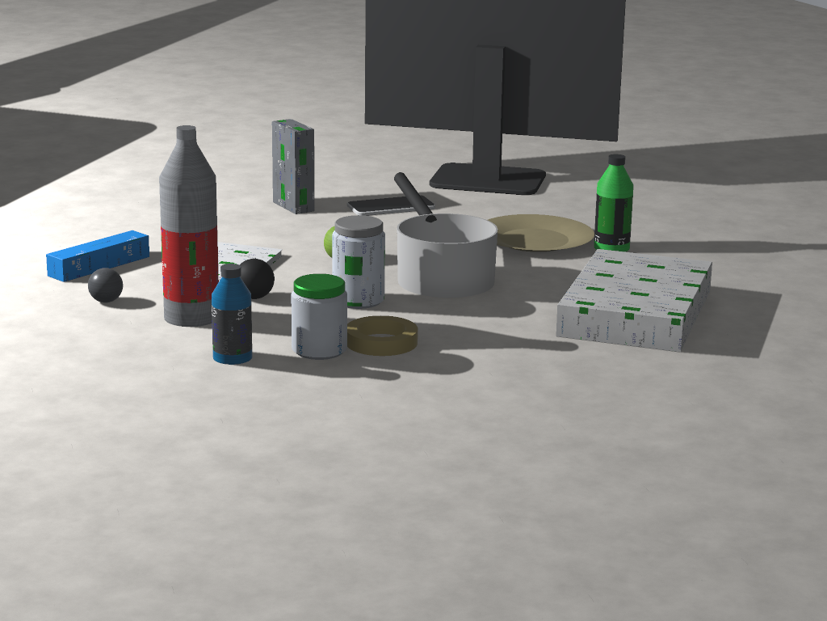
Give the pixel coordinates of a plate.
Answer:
(540, 232)

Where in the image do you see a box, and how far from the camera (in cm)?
[293,166], 330.5 cm

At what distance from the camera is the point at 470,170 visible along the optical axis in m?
3.61

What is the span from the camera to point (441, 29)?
11.430 feet

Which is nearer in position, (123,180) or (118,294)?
(118,294)

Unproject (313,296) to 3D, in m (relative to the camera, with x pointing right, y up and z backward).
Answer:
(-0.148, 0.021, -2.599)

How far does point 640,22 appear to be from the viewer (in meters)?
5.21

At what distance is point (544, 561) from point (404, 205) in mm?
1419

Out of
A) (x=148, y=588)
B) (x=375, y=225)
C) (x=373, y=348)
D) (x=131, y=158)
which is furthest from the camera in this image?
(x=131, y=158)

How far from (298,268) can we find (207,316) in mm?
312

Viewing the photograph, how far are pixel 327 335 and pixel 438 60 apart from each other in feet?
3.46

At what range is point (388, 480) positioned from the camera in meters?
2.25

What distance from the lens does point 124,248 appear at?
303.2cm

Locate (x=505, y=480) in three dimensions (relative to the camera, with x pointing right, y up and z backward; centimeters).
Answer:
(11.8, -21.9, -225.4)

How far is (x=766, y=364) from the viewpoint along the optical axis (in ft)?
8.69

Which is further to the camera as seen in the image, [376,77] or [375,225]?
[376,77]

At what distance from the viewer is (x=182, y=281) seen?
2.73m

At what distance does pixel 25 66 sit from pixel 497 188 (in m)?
1.60

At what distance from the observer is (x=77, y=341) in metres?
2.69
